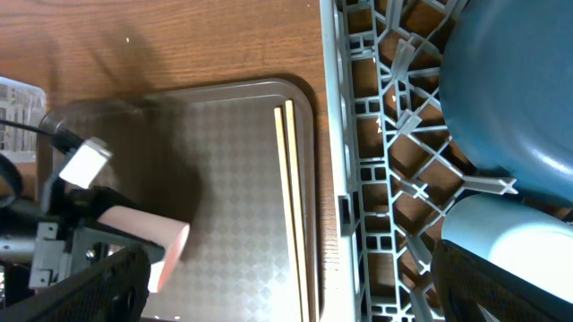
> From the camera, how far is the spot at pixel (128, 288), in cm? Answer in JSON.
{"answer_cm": 8.3}
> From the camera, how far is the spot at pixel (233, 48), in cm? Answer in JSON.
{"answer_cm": 35.1}
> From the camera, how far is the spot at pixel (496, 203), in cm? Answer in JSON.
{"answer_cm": 21.4}
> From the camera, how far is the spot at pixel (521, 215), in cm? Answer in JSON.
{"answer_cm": 18.1}
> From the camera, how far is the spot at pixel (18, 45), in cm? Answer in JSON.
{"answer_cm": 46.1}
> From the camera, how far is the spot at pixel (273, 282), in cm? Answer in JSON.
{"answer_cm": 32.2}
